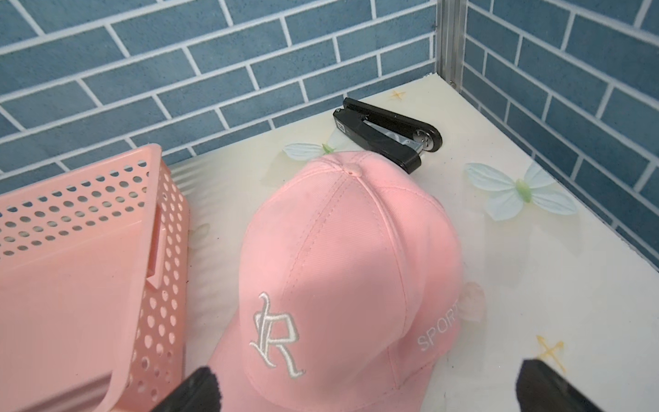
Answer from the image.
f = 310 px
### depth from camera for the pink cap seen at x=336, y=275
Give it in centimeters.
About 18.4 centimeters.

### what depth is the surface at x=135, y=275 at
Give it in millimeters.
The surface at x=135, y=275 sits about 250 millimeters away.

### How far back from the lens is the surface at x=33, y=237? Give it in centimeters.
Close to 41.0 centimeters.

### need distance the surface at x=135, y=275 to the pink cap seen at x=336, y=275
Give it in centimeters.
That's roughly 16.4 centimeters.

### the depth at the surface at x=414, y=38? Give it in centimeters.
Its depth is about 45.4 centimeters.

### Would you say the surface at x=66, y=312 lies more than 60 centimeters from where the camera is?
no

